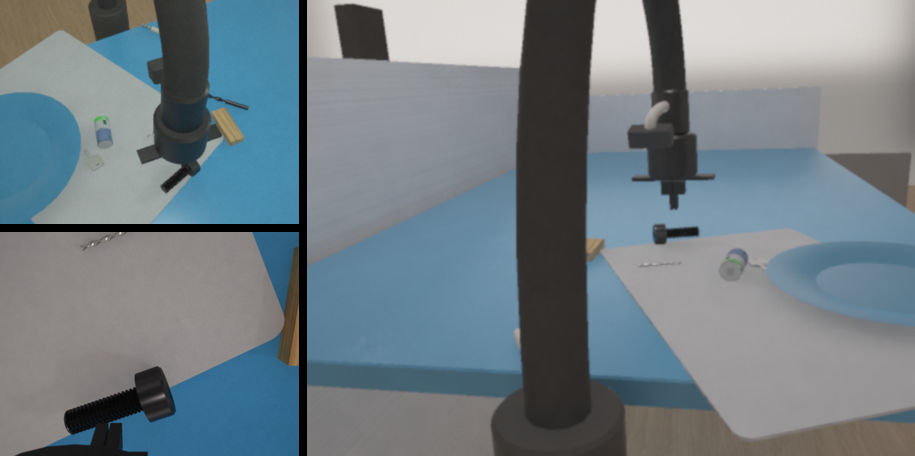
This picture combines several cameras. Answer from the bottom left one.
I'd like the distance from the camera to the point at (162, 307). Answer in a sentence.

I'd say 15.0cm.

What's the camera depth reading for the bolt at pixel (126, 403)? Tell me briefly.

Somewhere near 14.4cm.

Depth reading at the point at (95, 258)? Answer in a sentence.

The depth is 14.2cm.

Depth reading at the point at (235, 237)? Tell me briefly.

13.9cm, roughly.

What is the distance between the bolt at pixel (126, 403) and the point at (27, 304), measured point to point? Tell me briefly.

Just about 8.5cm.

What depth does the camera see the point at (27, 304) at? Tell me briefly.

Somewhere near 14.9cm.

